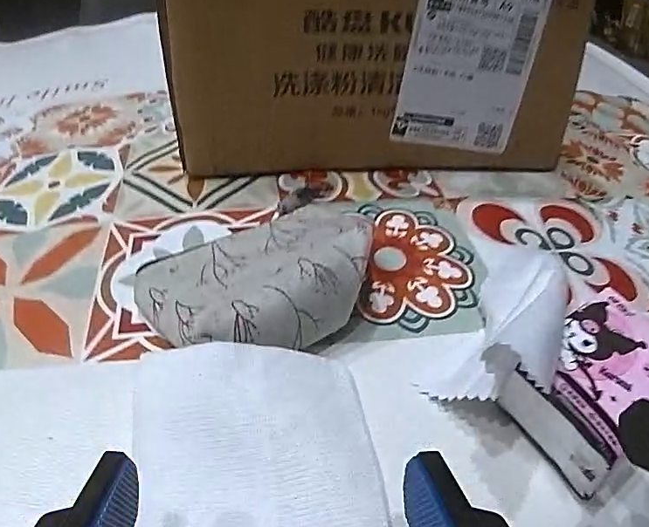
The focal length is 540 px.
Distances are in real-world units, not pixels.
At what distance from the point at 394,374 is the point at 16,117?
37.9 cm

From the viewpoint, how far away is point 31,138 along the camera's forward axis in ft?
1.152

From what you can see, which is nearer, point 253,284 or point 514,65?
point 253,284

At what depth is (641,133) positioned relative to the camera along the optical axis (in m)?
0.405

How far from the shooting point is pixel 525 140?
30.6cm

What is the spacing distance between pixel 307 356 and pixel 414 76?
167mm

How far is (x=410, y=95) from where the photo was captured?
27.8 cm

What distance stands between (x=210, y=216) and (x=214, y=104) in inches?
2.33

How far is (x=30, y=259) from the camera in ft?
0.794

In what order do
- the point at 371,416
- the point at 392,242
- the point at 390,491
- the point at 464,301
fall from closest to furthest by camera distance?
the point at 390,491 < the point at 371,416 < the point at 464,301 < the point at 392,242

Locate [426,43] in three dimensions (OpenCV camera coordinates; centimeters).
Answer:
(5.4, -11.4, 25.8)

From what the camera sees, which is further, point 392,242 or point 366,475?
point 392,242

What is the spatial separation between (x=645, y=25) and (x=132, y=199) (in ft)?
8.333

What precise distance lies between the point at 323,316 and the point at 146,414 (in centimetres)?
7.3

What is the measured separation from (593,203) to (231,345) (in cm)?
24.6

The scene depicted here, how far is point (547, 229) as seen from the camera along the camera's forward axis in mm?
277

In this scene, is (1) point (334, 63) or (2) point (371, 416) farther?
(1) point (334, 63)

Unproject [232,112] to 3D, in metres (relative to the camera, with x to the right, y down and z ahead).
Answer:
(-0.046, -0.080, 0.270)

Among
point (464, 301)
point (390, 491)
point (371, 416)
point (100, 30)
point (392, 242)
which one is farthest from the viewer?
point (100, 30)

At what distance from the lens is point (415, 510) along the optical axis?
109 mm

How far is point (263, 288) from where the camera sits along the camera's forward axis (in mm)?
182

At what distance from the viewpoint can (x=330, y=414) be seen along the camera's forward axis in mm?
175

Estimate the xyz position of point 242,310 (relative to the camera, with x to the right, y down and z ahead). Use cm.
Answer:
(-2.7, 1.5, 17.5)
